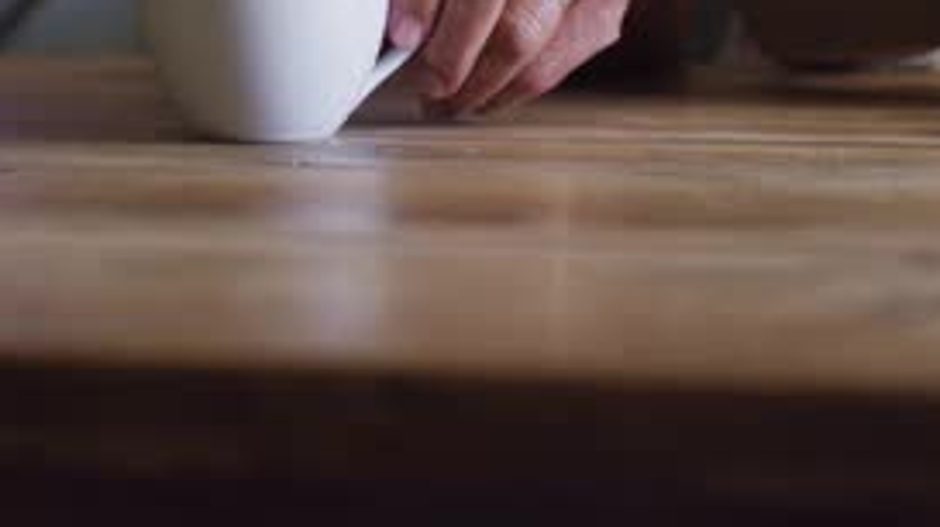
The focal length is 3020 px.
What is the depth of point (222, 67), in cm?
97.4
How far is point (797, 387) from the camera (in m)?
0.673
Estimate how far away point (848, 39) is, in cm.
123.4
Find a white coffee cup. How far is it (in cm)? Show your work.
Position in the image: (266, 25)
Opposite edges: (142, 8), (408, 53)
Size in pixels = sqrt((408 - 142)^2 + (53 - 8)^2) = 270 px
True size ≈ 8.7 cm
Depth = focal length * true size / size in pixels = 3020 * 8.7 / 270 = 97.3 cm
